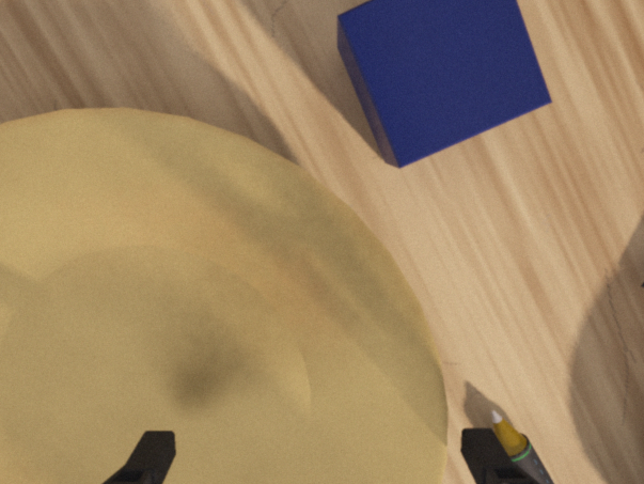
The nearer to the camera, of the block located at [439, 64] and point [2, 365], is the block located at [439, 64].
From the lens, point [536, 136] is about 0.15 m away.
As the crow flies, the plate located at [187, 317] to the block located at [439, 64] is 0.11 m.
From where the picture was taken, point [504, 14] is about 0.11 m away.
Comparing point [124, 263] with point [389, 72], the object at greater depth is point [124, 263].
